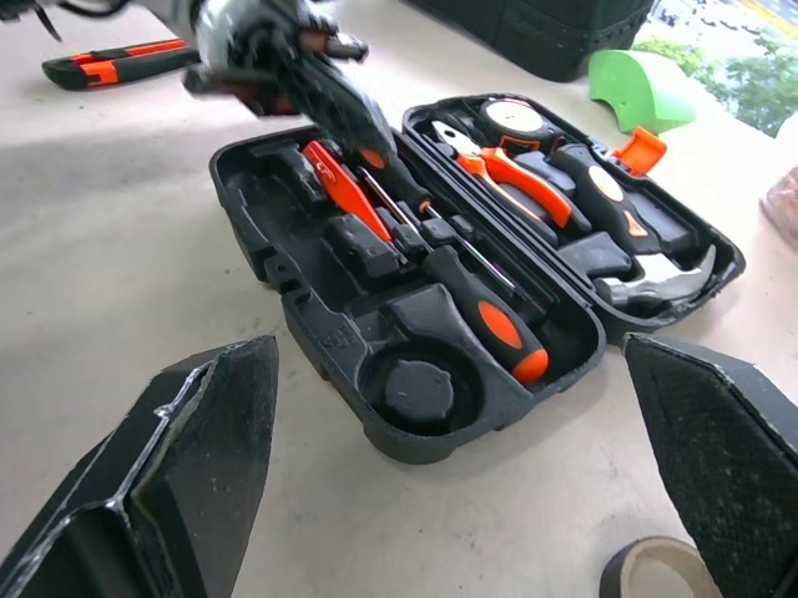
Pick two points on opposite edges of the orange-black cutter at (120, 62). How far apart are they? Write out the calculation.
Physical span ≈ 2.9 cm
Edges: (118, 49), (124, 84)
Span in pixels = √((124 - 118)² + (84 - 49)²) = 36 px
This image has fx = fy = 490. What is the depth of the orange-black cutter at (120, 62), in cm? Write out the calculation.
Depth = focal length × physical span / span in pixels = 490 × 2.9 / 36 = 39.5 cm
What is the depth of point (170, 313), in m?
0.254
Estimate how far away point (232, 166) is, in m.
0.308
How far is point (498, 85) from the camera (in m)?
0.475
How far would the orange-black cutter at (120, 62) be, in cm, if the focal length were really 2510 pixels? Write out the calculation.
Depth = focal length × physical span / span in pixels = 2510 × 2.9 / 36 = 202.2 cm
